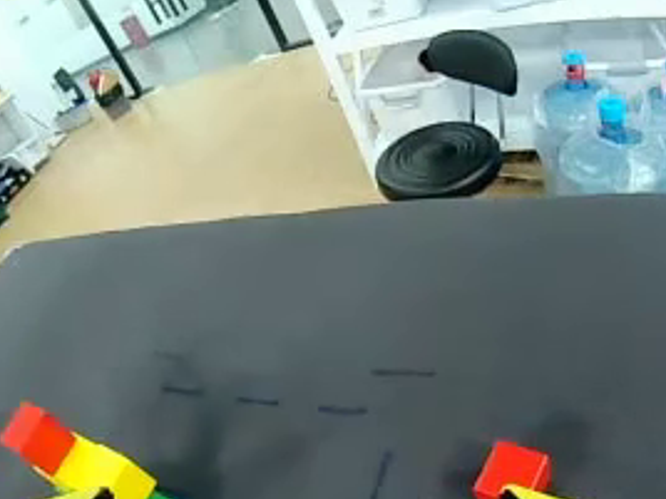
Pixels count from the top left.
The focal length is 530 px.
**Question:** farther from camera: the spot at column 585, row 28 or the loose red cube at column 508, row 467?
(A) the spot at column 585, row 28
(B) the loose red cube at column 508, row 467
**Answer:** A

**Question:** Does the spot at column 123, row 423 or the spot at column 83, row 93 sit farther from the camera?
(A) the spot at column 123, row 423
(B) the spot at column 83, row 93
**Answer:** B

**Question:** Measure the straight-line distance from the spot at column 336, row 145 to the loose red cube at column 508, row 467.
(A) 1.3 m
(B) 2.0 m
**Answer:** B

**Question:** What's the depth of the spot at column 478, row 266 in this frame? No need to be exact.
**Answer:** 0.4 m

**Question:** Let me check the distance from the spot at column 123, row 423 to the spot at column 478, row 266.
(A) 0.3 m
(B) 0.1 m
**Answer:** A

**Question:** distance from the spot at column 83, row 93 to the spot at column 100, row 187?
(A) 2.9 m
(B) 1.6 m
**Answer:** B

**Question:** How far is the spot at column 113, row 204 away from the spot at column 585, row 28?
(A) 2.3 m
(B) 1.4 m
(C) 0.9 m
**Answer:** A

**Question:** I want the one farther from the camera, the spot at column 100, row 187 or the spot at column 336, row 145.
(A) the spot at column 100, row 187
(B) the spot at column 336, row 145
**Answer:** A

